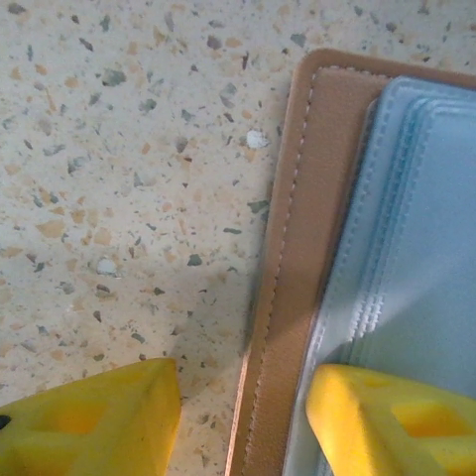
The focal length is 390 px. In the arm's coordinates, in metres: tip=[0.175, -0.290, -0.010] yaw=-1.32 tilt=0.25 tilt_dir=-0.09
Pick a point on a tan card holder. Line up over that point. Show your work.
Tan card holder: pixel (336, 84)
Where the gripper would land: (252, 379)
Offset right in the picture ≈ 0.015 m
Offset up in the picture ≈ 0.066 m
Picture right, in the arm's axes = (cos(yaw), sin(yaw)) = (cos(-1.32), sin(-1.32)) = (0.248, -0.969)
Picture up, in the arm's axes = (-sin(yaw), cos(yaw)) = (0.969, 0.248)
Move = offset right × picture right + offset up × picture up = 0.015 × (0.248, -0.969) + 0.066 × (0.969, 0.248) = (0.068, 0.002) m
Target = tip + move = (0.175, -0.290) + (0.068, 0.002) = (0.243, -0.288) m
Distance to move = √(0.068² + 0.002²) = 0.068 m
Already lined up (within 0.02 m)? 0.068 ≥ 0.02, so no
